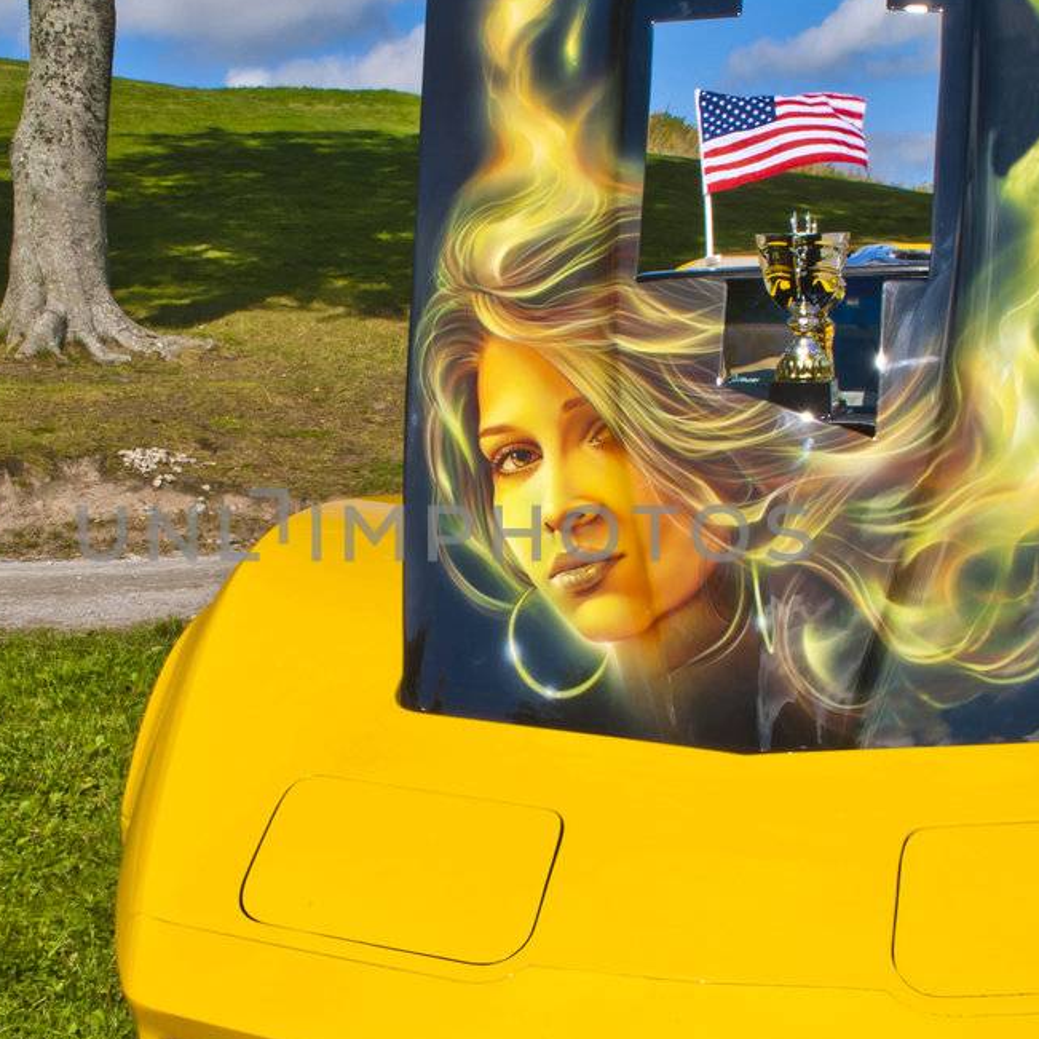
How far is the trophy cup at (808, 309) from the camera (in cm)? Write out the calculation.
Opposite edges: (801, 209), (801, 412)
Physical span ≈ 36.0 cm
Span in pixels = 412 - 209 = 203 px
Focal length ≈ 1590 px
Depth = focal length · physical span / span in pixels = 1590 · 36.0 / 203 = 282.0 cm
